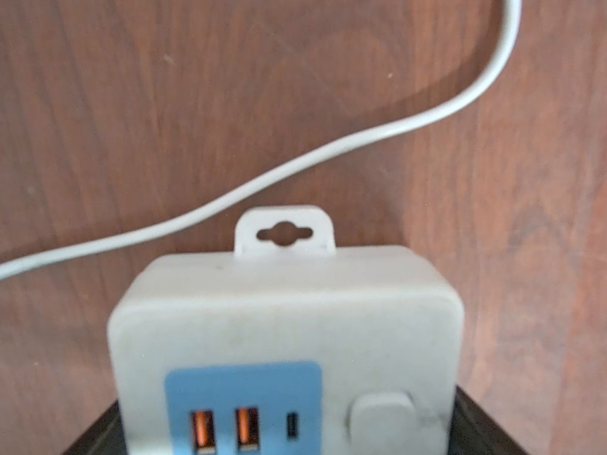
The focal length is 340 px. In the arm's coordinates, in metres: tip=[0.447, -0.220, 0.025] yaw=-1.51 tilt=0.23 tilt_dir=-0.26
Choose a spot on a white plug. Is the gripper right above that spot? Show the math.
White plug: pixel (286, 355)
Going straight down, the gripper lands at: (297, 392)
Offset right in the image ≈ -0.004 m
Offset up in the image ≈ 0.028 m
Image right, in the arm's axes = (cos(yaw), sin(yaw)) = (cos(-1.51), sin(-1.51)) = (0.061, -0.998)
Image up, in the arm's axes = (-sin(yaw), cos(yaw)) = (0.998, 0.061)
Move = offset right · image right + offset up · image up = -0.004 · (0.061, -0.998) + 0.028 · (0.998, 0.061) = (0.028, 0.006) m
New position = tip + move = (0.447, -0.220) + (0.028, 0.006) = (0.475, -0.214) m
Distance to move = √(0.028² + 0.006²) = 0.029 m
Lined up (within 0.02 m)? 0.029 ≥ 0.02, so no
